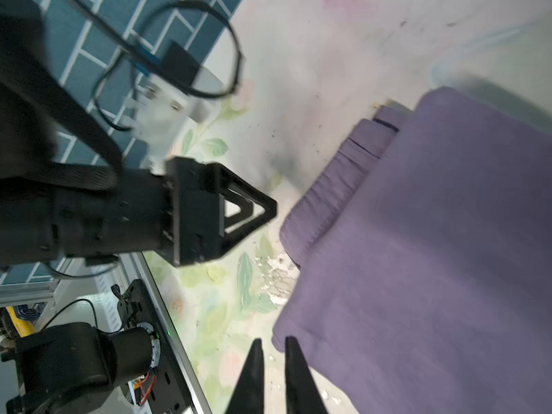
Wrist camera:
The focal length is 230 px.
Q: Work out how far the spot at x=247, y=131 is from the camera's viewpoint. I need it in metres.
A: 0.319 m.
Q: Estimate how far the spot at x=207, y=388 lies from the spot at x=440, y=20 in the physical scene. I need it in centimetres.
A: 45.5 cm.
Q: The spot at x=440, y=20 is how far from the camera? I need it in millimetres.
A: 227 mm.
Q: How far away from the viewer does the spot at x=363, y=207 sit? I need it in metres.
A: 0.183 m.
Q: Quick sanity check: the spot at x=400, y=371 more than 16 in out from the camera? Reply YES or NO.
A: NO.
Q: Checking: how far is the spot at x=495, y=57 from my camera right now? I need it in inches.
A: 8.0 in.
